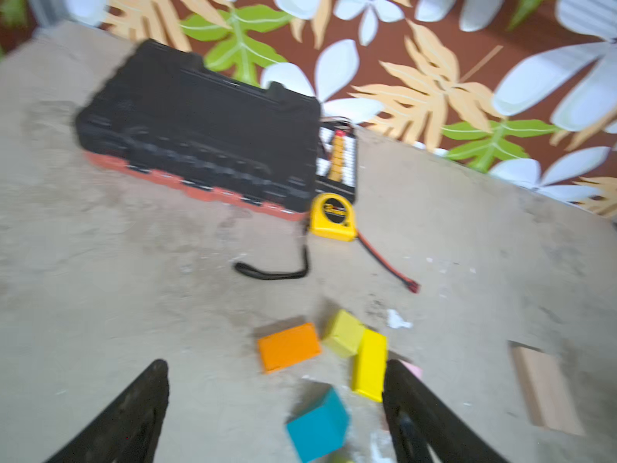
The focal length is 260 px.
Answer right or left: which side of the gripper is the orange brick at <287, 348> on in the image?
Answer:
Right.
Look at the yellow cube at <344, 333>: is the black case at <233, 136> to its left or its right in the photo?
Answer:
Left.
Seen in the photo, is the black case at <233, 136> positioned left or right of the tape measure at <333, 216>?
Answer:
Left.
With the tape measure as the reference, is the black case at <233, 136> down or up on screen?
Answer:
Up.
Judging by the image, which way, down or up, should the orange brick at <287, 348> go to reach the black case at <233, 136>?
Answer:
Up.
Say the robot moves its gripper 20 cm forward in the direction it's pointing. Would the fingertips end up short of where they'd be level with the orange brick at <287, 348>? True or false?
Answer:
False.
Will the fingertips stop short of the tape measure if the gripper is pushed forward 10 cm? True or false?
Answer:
True.
